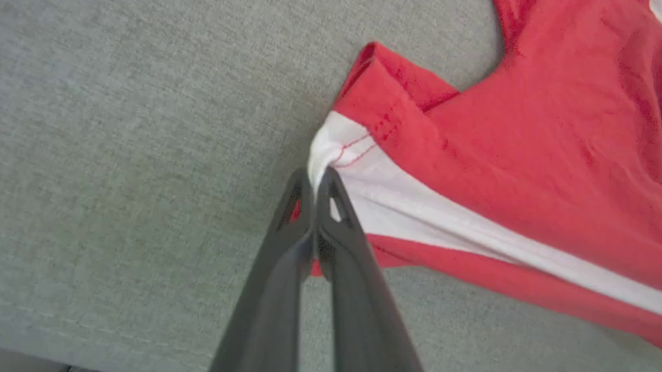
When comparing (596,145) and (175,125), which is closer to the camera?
(175,125)

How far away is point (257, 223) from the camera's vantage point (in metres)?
0.137

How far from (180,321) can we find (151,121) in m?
0.075

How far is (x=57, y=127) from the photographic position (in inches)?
4.08

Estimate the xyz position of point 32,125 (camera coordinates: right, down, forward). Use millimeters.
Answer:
(-95, -19, 101)

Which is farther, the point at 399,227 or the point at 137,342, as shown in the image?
the point at 399,227

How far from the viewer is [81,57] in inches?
4.13

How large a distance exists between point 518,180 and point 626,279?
11.5 centimetres

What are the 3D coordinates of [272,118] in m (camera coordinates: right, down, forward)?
(-0.023, -0.027, 0.134)

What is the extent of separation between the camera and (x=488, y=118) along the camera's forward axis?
0.184 metres

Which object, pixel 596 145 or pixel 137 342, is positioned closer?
pixel 137 342

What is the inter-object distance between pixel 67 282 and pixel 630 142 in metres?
0.324

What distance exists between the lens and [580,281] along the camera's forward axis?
216 mm

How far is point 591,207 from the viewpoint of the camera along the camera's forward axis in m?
0.220

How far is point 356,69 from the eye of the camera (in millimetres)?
148

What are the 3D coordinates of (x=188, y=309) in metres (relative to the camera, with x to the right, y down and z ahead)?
(-0.054, 0.046, 0.131)

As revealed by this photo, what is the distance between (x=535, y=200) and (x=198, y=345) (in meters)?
0.177

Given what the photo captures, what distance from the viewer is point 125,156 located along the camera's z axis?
0.113m

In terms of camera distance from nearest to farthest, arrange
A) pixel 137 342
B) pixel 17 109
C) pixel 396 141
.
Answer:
pixel 17 109
pixel 137 342
pixel 396 141

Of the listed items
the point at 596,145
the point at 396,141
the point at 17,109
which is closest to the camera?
the point at 17,109

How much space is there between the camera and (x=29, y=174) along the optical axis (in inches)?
4.04

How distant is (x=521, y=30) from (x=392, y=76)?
0.317 ft

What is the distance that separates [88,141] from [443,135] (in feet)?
0.485
